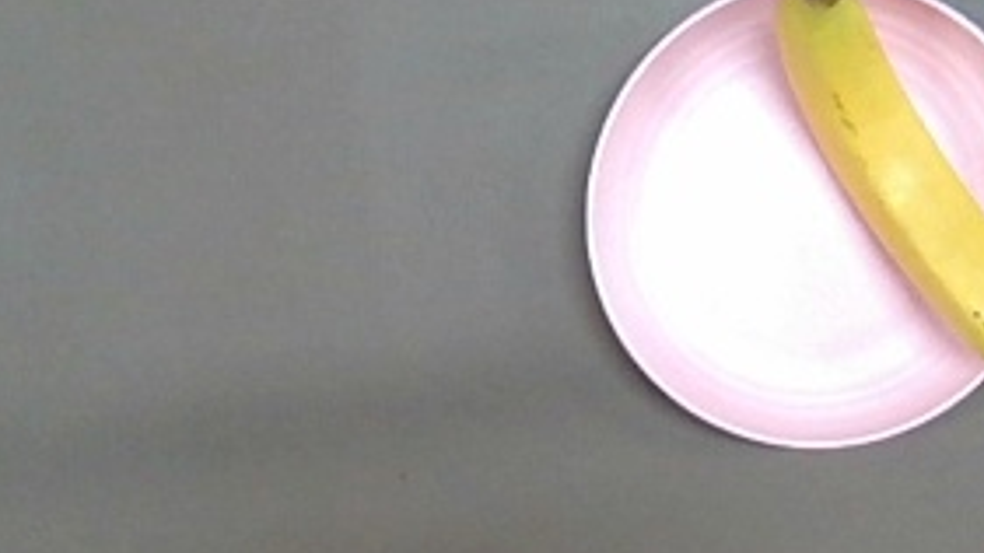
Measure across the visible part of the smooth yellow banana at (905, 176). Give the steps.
Actual span ≈ 4.0 cm
Edge pixels: (856, 205), (943, 154)
Span in pixels = sqrt((943 - 856)^2 + (205 - 154)^2) = 101 px
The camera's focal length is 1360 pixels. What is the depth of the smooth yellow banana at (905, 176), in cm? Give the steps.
Depth = focal length * actual span / span in pixels = 1360 * 4.0 / 101 = 53.9 cm
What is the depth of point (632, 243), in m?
0.58
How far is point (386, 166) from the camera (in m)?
0.59
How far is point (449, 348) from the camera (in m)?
0.61
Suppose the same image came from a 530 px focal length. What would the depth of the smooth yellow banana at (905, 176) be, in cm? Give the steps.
Depth = focal length * actual span / span in pixels = 530 * 4.0 / 101 = 21.0 cm
